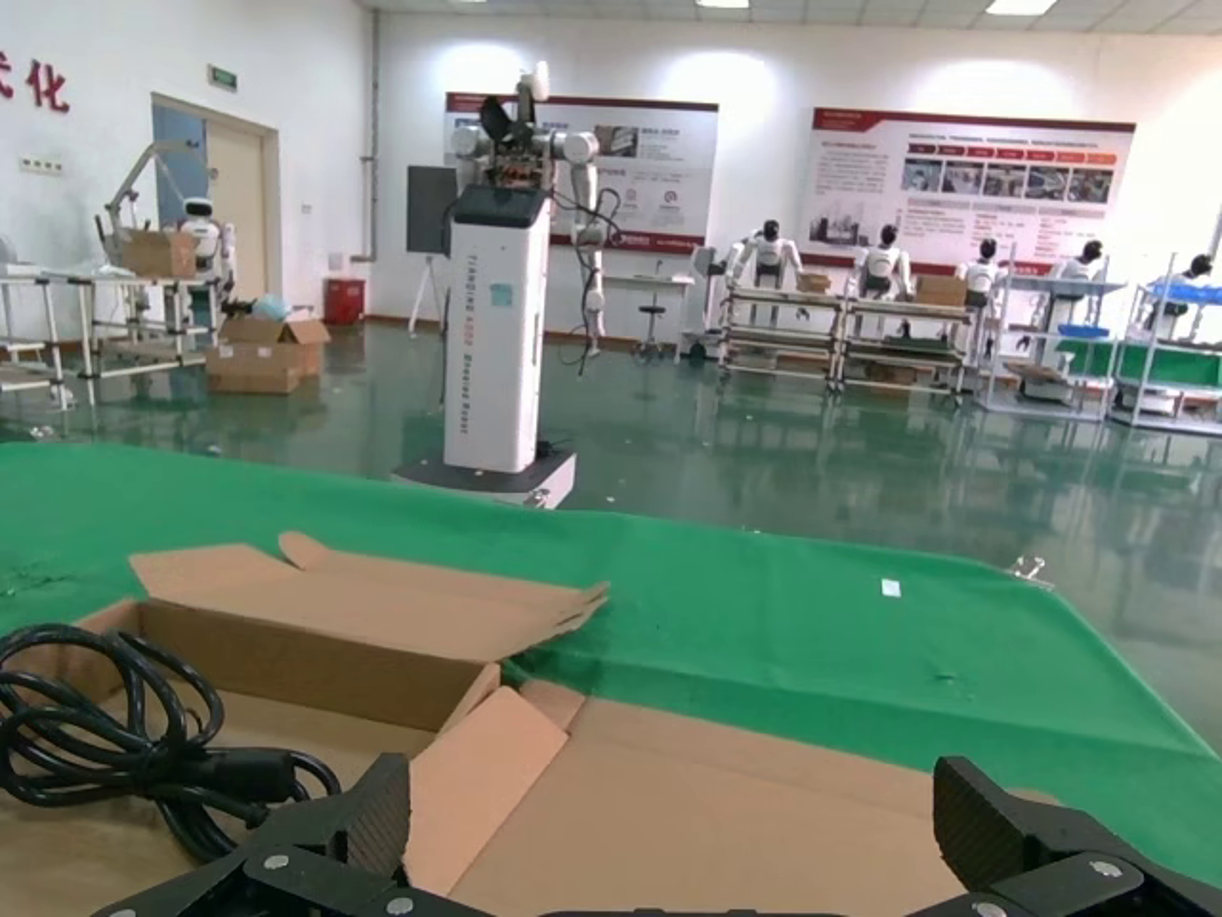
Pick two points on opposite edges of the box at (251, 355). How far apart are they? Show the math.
Actual size ≈ 73.0 cm
Edges: (207, 355), (321, 355)
Size in pixels = 321 − 207 = 114 px
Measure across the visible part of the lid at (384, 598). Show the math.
Actual size ≈ 33.2 cm
Edges: (135, 556), (573, 630)
Size in pixels = √((573 − 135)² + (630 − 556)²) = 444 px
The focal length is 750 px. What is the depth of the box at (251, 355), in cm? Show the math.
Distance = focal length × actual size / size in pixels = 750 × 73.0 / 114 = 480.3 cm
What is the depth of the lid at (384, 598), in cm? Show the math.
Distance = focal length × actual size / size in pixels = 750 × 33.2 / 444 = 56.1 cm
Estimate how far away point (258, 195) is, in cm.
609.9
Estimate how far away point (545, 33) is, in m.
6.413
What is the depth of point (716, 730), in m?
0.468
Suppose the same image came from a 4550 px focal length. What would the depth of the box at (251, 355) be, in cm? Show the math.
Distance = focal length × actual size / size in pixels = 4550 × 73.0 / 114 = 2913.6 cm
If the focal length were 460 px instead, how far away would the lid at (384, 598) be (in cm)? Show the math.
Distance = focal length × actual size / size in pixels = 460 × 33.2 / 444 = 34.4 cm
